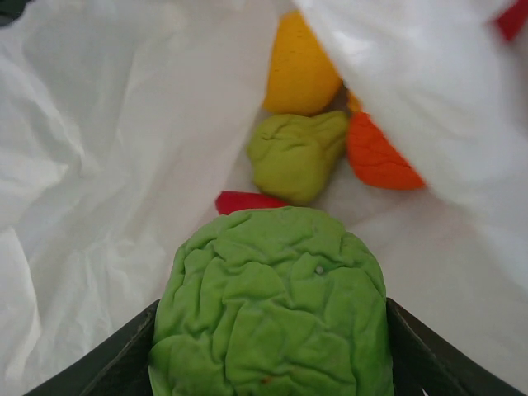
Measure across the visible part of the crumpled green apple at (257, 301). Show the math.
True span ≈ 5.7 cm
Edge pixels: (161, 301), (385, 301)
Span in pixels = 385 - 161 = 224 px
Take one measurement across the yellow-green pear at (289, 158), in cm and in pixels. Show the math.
True span ≈ 7.1 cm
Edge pixels: (250, 161), (342, 156)
Span in pixels = √((342 - 250)² + (161 - 156)²) = 92 px
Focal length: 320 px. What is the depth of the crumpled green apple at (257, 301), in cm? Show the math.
Distance = focal length · true span / span in pixels = 320 · 5.7 / 224 = 8.1 cm
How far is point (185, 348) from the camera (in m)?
0.07
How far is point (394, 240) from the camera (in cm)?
22.1
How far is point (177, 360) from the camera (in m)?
0.07
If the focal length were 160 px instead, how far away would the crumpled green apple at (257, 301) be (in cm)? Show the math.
Distance = focal length · true span / span in pixels = 160 · 5.7 / 224 = 4.1 cm
